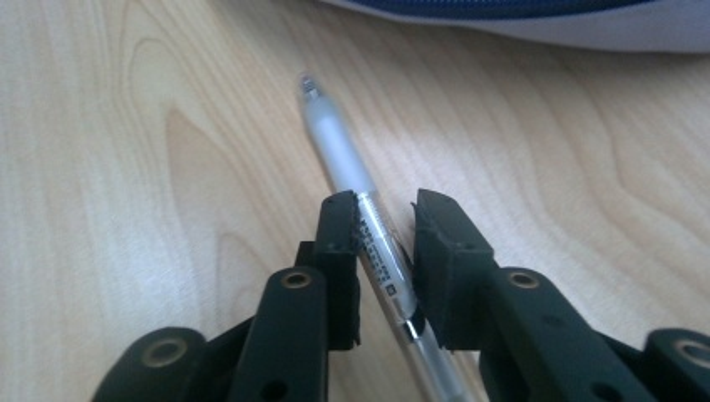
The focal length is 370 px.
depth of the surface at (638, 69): 12.5cm
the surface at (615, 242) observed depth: 10.7cm
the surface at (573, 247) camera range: 10.8cm
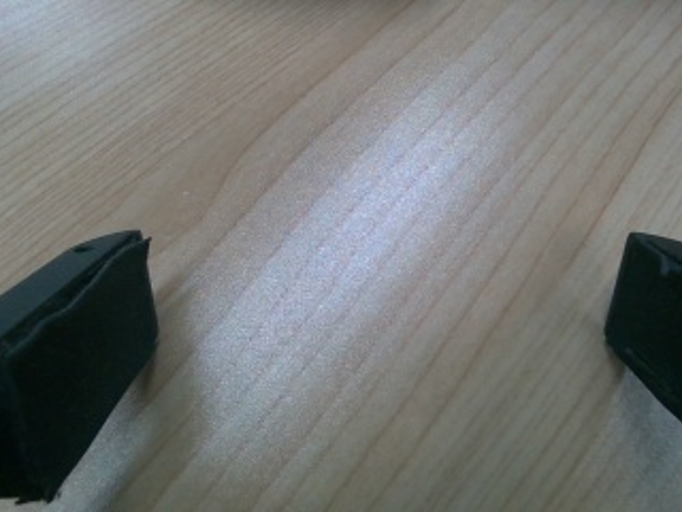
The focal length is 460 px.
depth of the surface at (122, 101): 12.1cm
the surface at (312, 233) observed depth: 10.6cm
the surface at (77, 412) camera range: 6.5cm
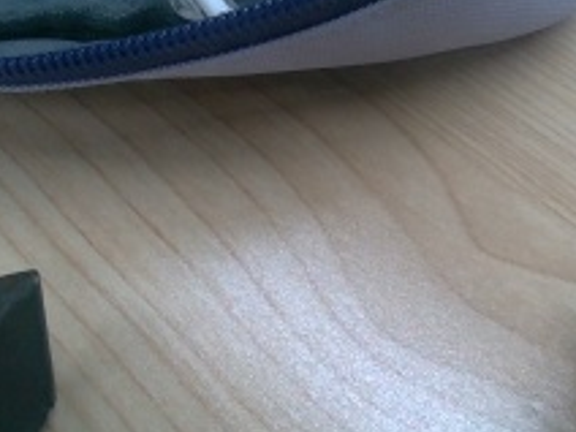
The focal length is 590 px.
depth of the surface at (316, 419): 9.3cm
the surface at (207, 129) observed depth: 12.2cm
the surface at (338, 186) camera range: 11.5cm
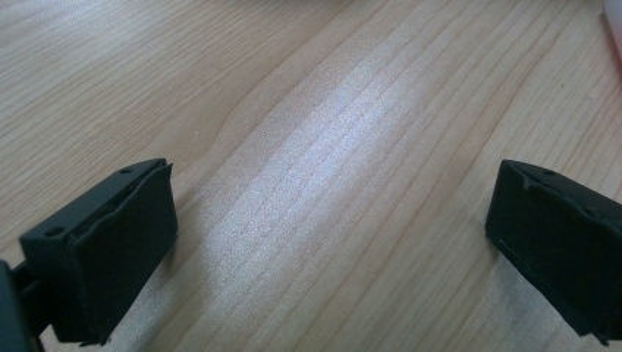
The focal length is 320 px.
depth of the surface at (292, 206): 10.0cm
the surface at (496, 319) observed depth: 8.8cm
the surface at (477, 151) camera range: 10.8cm
